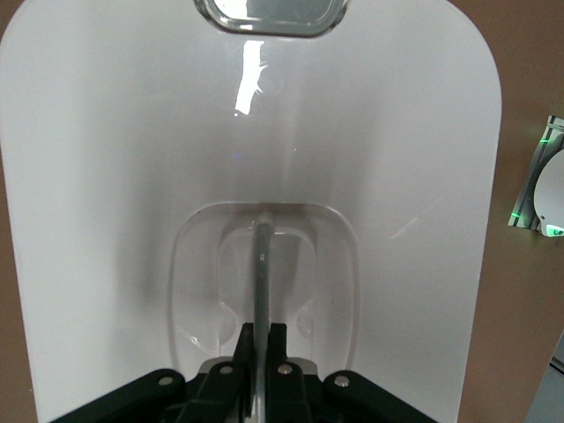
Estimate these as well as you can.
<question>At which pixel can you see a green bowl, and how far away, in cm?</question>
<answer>not in this picture</answer>
<question>Find the thin handle bar. Give the pixel, then the depth in cm.</question>
<answer>column 262, row 263, 17.0 centimetres</answer>
